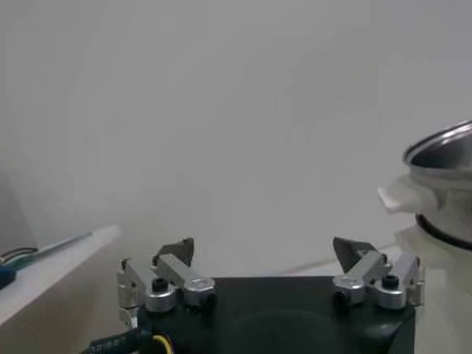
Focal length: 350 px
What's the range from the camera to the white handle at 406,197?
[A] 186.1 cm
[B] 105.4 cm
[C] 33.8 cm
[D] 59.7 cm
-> [C] 33.8 cm
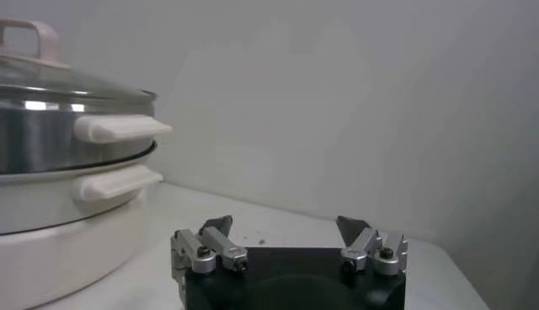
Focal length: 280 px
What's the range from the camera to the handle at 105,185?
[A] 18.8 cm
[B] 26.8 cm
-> [B] 26.8 cm
